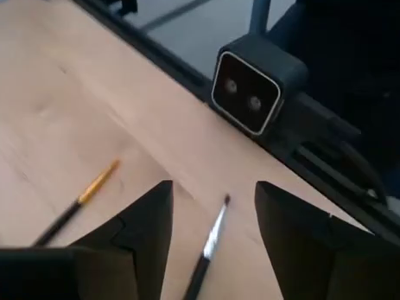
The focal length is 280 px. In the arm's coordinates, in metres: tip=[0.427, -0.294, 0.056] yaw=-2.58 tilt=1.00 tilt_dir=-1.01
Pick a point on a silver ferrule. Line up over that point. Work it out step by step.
Silver ferrule: at (208, 242)
Spot straight below the gripper: (209, 242)
Error right in the picture: about -0.001 m
Error up in the picture: about -0.001 m
Picture right, in the arm's axes = (cos(yaw), sin(yaw)) = (cos(-2.58), sin(-2.58)) = (-0.846, -0.533)
Picture up, in the arm's axes = (-sin(yaw), cos(yaw)) = (0.533, -0.846)
Move = error right * picture right + error up * picture up = -0.001 * (-0.846, -0.533) + (-0.001) * (0.533, -0.846) = (0.000, 0.001) m
Goal = tip + move = (0.427, -0.294) + (0.000, 0.001) = (0.427, -0.293) m
Distance to move = sqrt(0.000^2 + 0.001^2) = 0.001 m
Lined up to begin with (within 0.02 m)? 0.001 < 0.02, so yes
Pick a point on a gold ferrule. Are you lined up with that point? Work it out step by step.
Gold ferrule: at (96, 185)
Spot straight below the gripper: (209, 242)
Error right in the picture: about -0.067 m
Error up in the picture: about 0.031 m
Picture right, in the arm's axes = (cos(yaw), sin(yaw)) = (cos(-2.58), sin(-2.58)) = (-0.846, -0.533)
Picture up, in the arm's axes = (-sin(yaw), cos(yaw)) = (0.533, -0.846)
Move = error right * picture right + error up * picture up = -0.067 * (-0.846, -0.533) + 0.031 * (0.533, -0.846) = (0.073, 0.009) m
Goal = tip + move = (0.427, -0.294) + (0.073, 0.009) = (0.500, -0.285) m
Distance to move = sqrt(0.073^2 + 0.009^2) = 0.074 m
Lined up (within 0.02 m)? 0.074 >= 0.02, so no
